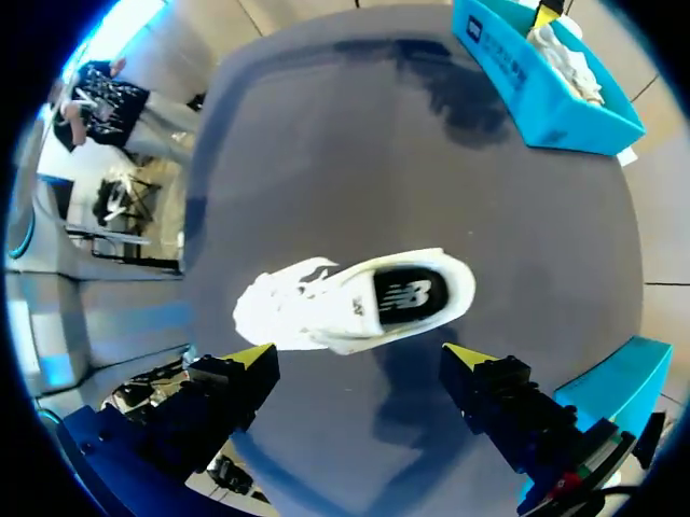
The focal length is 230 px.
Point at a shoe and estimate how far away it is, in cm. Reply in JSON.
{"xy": [315, 304], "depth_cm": 20.8}
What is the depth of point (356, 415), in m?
0.286
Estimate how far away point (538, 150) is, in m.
0.250
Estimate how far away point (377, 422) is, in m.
0.281
